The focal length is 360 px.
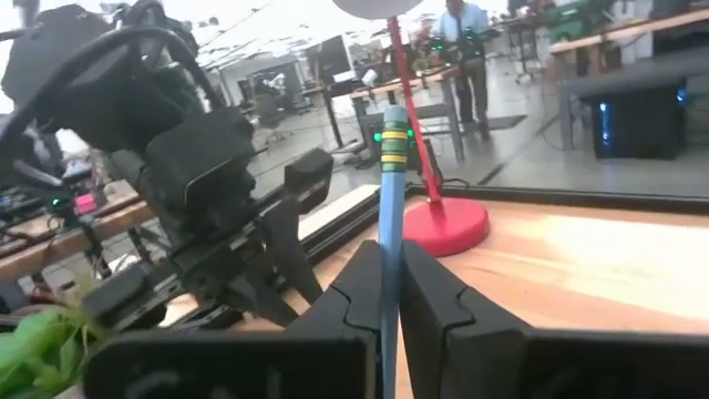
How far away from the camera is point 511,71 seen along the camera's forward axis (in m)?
3.43

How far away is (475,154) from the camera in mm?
3368

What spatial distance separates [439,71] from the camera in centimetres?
336.1

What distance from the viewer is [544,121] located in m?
3.38

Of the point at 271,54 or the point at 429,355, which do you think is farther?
the point at 271,54

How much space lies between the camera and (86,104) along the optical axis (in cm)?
20.8

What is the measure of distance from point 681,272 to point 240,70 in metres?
4.33

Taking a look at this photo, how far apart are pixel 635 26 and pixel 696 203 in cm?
232.4

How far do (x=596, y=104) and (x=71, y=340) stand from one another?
2751mm

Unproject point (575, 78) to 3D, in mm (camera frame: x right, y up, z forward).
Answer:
(1530, 831, 2454)

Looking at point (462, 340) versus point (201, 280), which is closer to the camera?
point (462, 340)

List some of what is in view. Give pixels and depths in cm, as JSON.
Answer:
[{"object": "shaft", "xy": [389, 227], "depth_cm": 9.7}, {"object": "light blue pen", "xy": [390, 177], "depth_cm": 9.9}]

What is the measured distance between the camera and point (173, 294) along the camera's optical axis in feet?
0.72

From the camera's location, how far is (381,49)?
394.2 centimetres

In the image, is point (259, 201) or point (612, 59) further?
point (612, 59)

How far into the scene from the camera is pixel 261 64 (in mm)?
4091

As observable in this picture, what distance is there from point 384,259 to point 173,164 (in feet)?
0.53

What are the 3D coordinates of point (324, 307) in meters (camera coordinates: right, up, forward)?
(-0.005, -0.019, 0.064)
